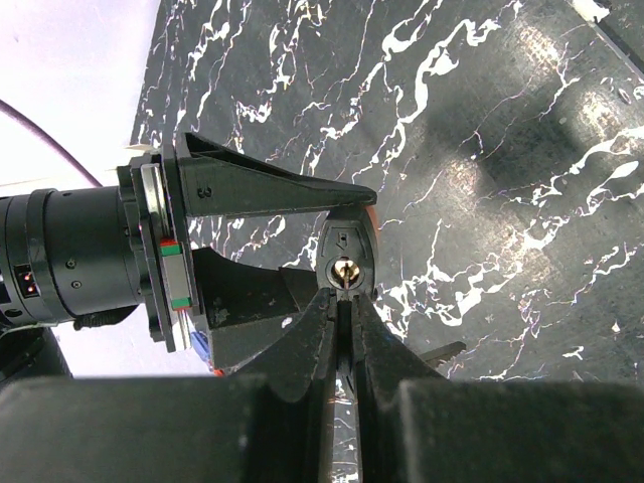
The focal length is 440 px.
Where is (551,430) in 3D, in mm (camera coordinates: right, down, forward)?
(17, 14, 30)

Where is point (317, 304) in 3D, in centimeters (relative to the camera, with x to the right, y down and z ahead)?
(-0.1, 1.8, 12.3)

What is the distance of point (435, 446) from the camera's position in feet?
0.099

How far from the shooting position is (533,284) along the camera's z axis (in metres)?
0.295

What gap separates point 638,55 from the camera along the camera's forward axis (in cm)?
22.2

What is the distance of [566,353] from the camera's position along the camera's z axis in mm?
290

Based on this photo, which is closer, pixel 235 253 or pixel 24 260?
pixel 24 260

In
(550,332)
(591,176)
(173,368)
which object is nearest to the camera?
(591,176)

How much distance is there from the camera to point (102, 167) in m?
0.848

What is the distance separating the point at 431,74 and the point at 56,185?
2.506 feet

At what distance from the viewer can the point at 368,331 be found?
0.101 metres

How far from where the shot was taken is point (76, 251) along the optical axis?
18.4 centimetres

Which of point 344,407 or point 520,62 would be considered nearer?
point 520,62

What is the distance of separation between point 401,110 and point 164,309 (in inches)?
9.62

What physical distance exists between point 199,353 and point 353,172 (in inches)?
19.28

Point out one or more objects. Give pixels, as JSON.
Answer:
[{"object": "tiny key", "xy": [343, 289]}]

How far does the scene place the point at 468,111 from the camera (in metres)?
0.301

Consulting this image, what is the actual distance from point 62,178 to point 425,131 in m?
0.737
